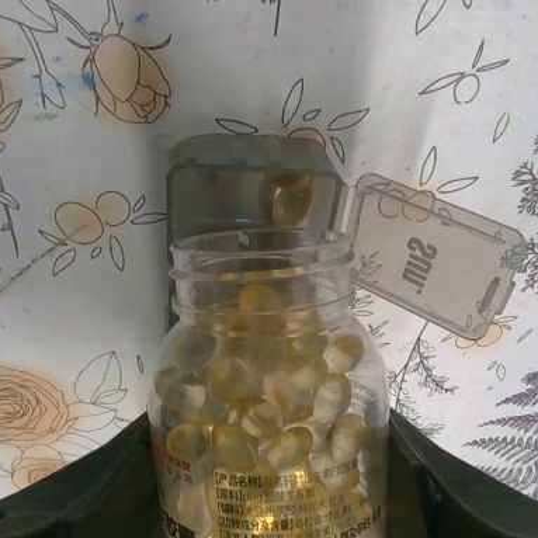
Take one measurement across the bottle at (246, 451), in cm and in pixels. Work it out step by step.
Actual span ≈ 4.6 cm
Opposite edges: (155, 451), (385, 451)
Apparent span = 385 − 155 = 230 px
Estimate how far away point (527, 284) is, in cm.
17.6
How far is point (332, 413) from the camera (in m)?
0.10
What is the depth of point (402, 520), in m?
0.11
